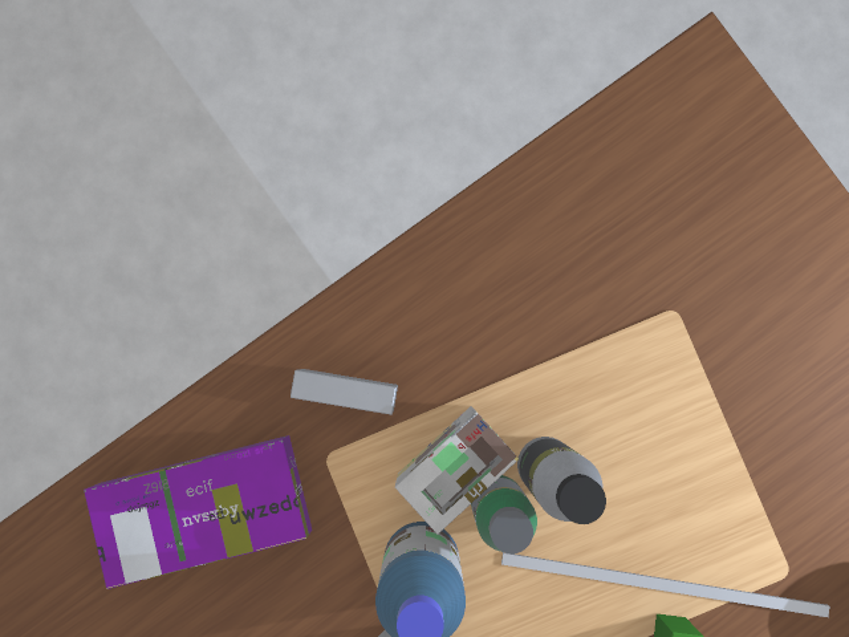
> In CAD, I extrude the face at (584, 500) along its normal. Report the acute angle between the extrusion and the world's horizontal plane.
90 deg
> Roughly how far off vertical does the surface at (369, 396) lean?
90 deg
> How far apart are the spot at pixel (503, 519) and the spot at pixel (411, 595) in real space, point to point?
3.2 inches
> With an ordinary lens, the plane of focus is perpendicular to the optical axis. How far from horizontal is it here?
2 deg
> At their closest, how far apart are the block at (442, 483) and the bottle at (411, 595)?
0.3 inches
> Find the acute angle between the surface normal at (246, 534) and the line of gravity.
0 deg
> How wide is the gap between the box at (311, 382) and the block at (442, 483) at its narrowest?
1.6 inches
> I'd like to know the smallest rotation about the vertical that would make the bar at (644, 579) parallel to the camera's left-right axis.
9 deg
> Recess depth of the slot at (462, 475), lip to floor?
1.2 inches
